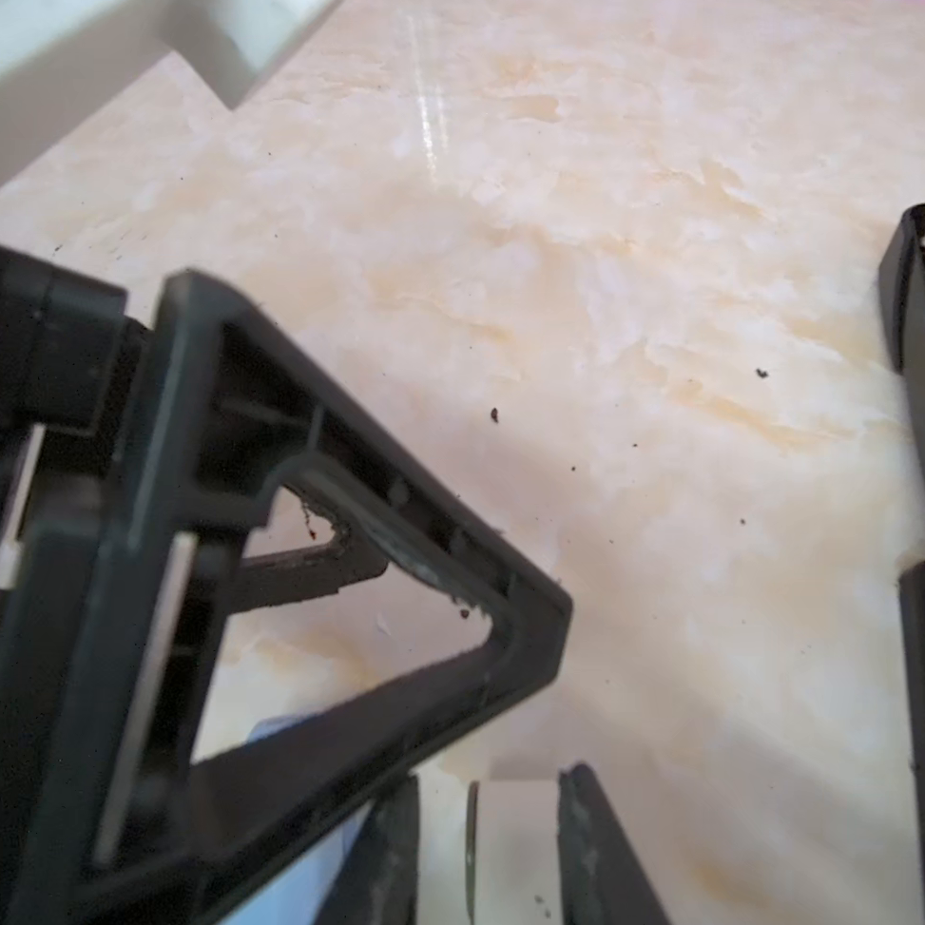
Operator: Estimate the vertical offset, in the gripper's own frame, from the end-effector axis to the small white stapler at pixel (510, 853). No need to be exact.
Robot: Down 4 cm.
